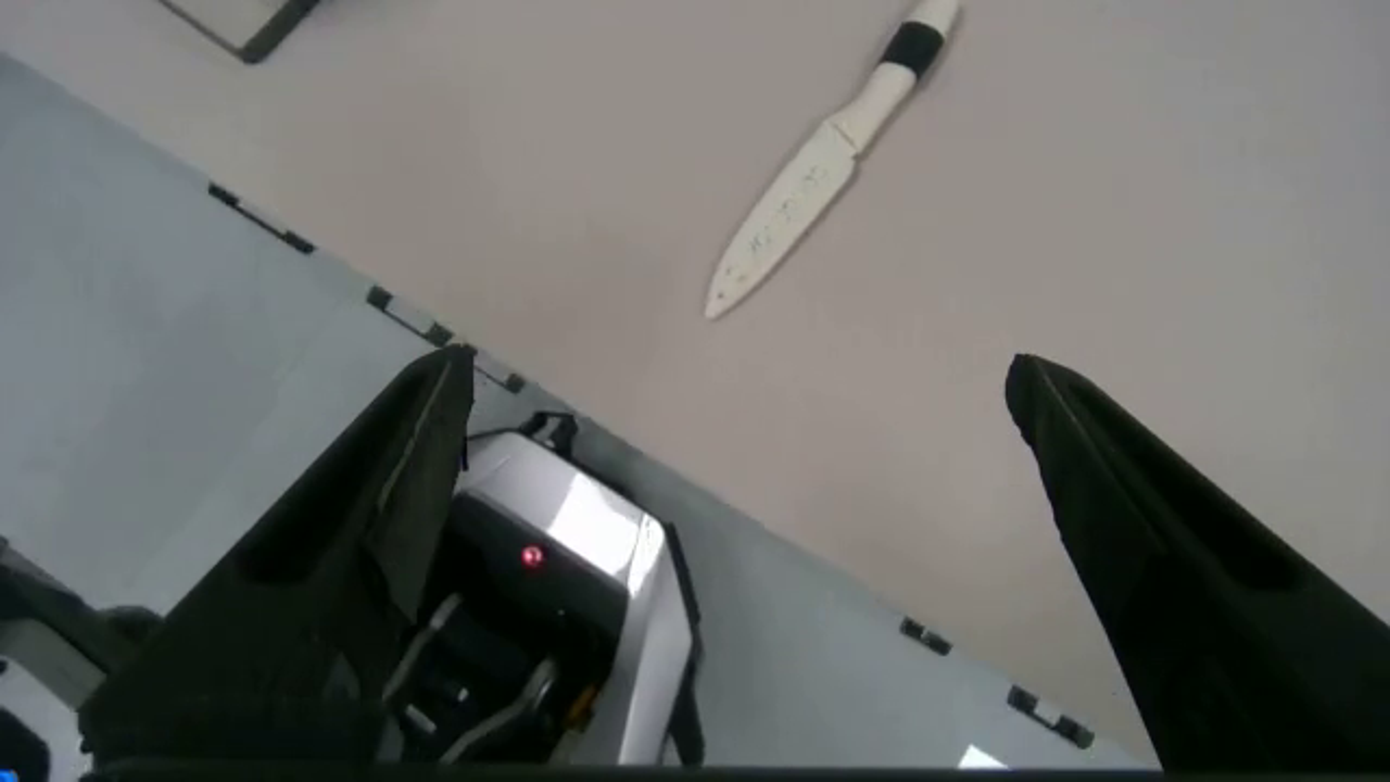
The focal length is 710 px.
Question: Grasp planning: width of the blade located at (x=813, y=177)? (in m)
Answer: About 0.03 m.

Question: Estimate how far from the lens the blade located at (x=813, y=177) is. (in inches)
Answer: I'd say 14 in.

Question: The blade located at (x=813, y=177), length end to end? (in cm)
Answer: close to 11 cm

